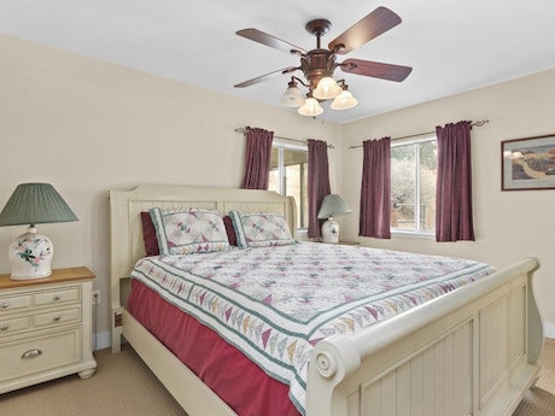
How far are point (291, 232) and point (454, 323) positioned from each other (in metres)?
2.67

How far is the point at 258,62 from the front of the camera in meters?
2.94

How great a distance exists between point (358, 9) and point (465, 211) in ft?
8.02

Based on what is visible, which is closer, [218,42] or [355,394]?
[355,394]

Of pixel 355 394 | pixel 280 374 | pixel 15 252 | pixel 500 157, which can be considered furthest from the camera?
pixel 500 157

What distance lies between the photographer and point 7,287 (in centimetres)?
209

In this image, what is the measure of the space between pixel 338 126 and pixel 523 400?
3.83 m

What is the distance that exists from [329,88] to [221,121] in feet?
6.42

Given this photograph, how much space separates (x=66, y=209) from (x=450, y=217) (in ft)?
11.9

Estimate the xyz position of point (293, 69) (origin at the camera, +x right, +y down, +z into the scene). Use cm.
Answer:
(10, -90, 220)

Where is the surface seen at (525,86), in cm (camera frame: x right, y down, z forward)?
(236, -116, 321)

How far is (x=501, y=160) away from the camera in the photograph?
3.39 m

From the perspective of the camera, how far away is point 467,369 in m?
1.55

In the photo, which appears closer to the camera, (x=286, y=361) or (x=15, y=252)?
(x=286, y=361)

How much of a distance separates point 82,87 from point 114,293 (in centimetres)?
174

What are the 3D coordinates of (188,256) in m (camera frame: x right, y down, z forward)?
(-0.71, 0.39, 2.69)

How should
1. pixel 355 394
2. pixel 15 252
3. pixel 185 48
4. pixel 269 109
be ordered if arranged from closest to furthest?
1. pixel 355 394
2. pixel 15 252
3. pixel 185 48
4. pixel 269 109

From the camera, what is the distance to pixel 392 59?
9.40 ft

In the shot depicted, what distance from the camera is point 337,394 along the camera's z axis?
0.90 metres

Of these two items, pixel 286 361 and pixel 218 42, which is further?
pixel 218 42

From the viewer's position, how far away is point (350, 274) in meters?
1.96

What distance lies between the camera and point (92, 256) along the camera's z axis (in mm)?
2857

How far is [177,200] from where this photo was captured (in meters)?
3.22
